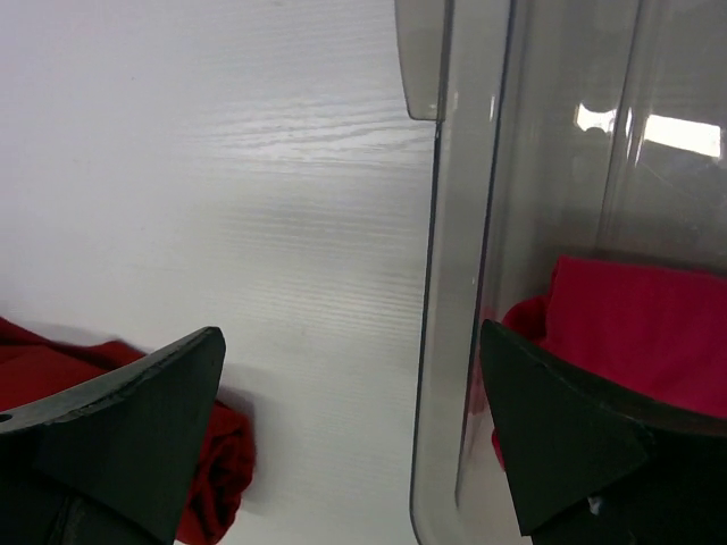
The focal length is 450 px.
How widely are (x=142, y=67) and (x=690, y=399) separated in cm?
30.4

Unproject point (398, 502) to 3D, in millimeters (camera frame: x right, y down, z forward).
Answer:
(20, 137, 270)

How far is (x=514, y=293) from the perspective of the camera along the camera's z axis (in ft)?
0.690

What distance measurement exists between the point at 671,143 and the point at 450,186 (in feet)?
0.290

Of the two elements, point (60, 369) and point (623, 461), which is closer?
point (623, 461)

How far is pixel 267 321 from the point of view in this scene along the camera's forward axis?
26.3 cm

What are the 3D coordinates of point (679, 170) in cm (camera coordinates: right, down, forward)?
(12.6, -4.2, 17.8)

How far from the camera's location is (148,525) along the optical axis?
0.097 m

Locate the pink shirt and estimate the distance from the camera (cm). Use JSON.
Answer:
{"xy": [636, 330], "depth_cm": 17.4}

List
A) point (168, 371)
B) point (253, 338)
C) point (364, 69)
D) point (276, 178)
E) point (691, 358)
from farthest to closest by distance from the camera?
point (253, 338), point (276, 178), point (364, 69), point (691, 358), point (168, 371)

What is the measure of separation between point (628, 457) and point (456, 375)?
0.541 feet

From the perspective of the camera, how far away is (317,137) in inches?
8.75

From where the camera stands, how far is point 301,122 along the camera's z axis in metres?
0.223

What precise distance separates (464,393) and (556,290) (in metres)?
0.077

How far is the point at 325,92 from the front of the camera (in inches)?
8.46

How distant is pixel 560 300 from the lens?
18.2 centimetres

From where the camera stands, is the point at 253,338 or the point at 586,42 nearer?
the point at 586,42

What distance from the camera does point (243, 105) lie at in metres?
0.230
